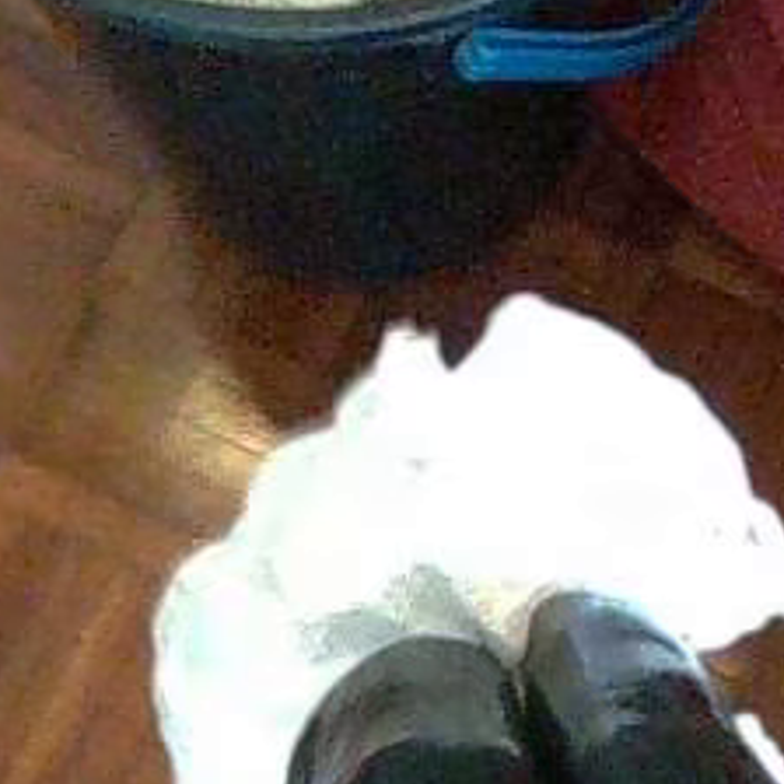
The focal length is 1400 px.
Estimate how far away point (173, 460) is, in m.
0.693
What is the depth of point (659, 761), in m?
0.070
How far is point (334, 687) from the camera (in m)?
0.094
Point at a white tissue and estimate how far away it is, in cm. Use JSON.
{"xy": [516, 477], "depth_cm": 10.7}
